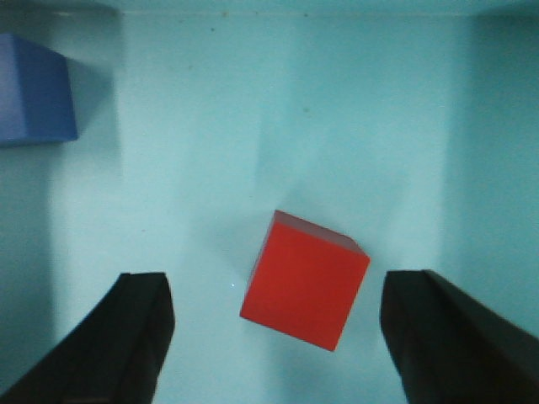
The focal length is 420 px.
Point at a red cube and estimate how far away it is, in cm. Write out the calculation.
Position in the image: (309, 269)
Endpoints: (257, 262), (353, 299)
Span in the image = √((353 − 257)² + (299 − 262)²) = 103 px
True span ≈ 3.7 cm
Distance from the camera = focal length × true span / span in the image = 420 × 3.7 / 103 = 15.1 cm
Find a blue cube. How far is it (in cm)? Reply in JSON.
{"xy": [36, 104], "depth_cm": 15.3}
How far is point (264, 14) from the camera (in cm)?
17.7
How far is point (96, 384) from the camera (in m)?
0.076
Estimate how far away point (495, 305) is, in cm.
18.4
